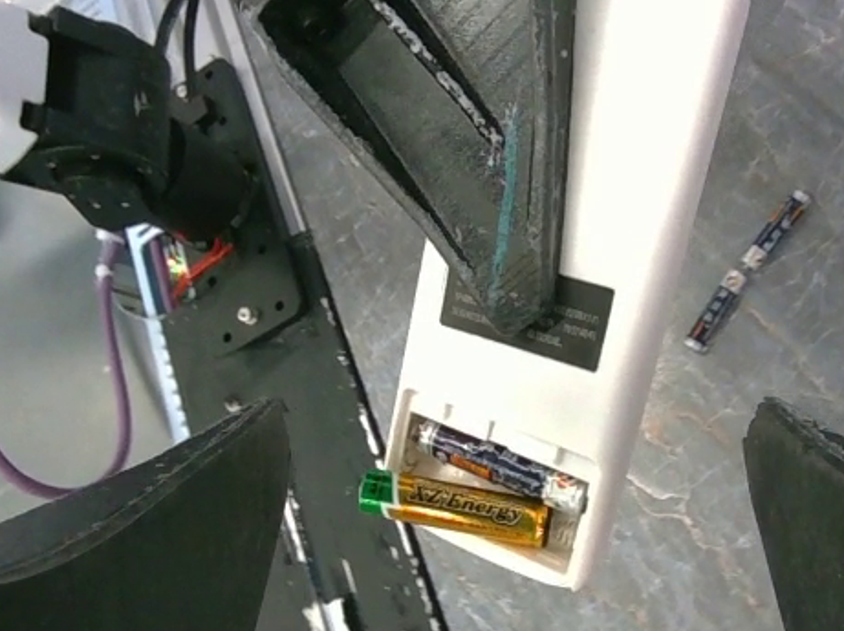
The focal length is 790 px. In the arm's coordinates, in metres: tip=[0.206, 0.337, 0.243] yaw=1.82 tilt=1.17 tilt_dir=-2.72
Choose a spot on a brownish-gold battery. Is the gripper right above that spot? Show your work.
Brownish-gold battery: at (504, 518)
Going straight down, the gripper lands at: (541, 421)
Gap right in the image ~ -0.013 m
Gap up in the image ~ -0.019 m
Image right, in the arm's axes = (cos(yaw), sin(yaw)) = (cos(1.82), sin(1.82)) = (-0.247, 0.969)
Image up, in the arm's axes = (-sin(yaw), cos(yaw)) = (-0.969, -0.247)
Move = gap right * image right + gap up * image up = -0.013 * (-0.247, 0.969) + (-0.019) * (-0.969, -0.247) = (0.022, -0.008) m
New position = tip + move = (0.206, 0.337) + (0.022, -0.008) = (0.228, 0.329) m
Length of the move = sqrt(0.022**2 + (-0.008)**2) = 0.023 m
Lined up (within 0.02 m)? 0.023 >= 0.02, so no
